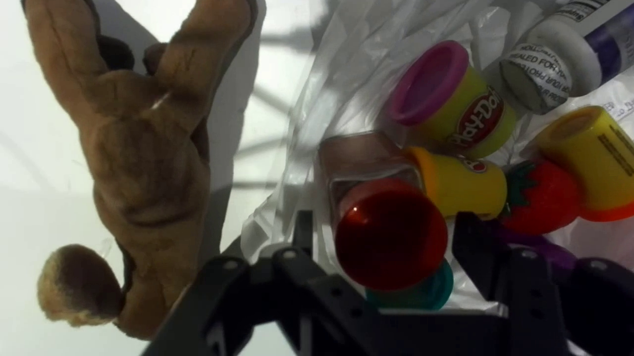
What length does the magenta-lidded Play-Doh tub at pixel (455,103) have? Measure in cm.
approx. 6.8 cm

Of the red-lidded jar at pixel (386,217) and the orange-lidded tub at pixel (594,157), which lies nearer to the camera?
the red-lidded jar

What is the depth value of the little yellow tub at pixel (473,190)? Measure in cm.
approx. 20.3 cm

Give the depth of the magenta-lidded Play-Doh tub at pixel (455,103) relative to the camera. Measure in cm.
approx. 18.3 cm

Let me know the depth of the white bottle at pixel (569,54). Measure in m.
approx. 0.181 m

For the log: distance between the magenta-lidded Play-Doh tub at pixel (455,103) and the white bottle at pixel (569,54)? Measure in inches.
approx. 2.4 in

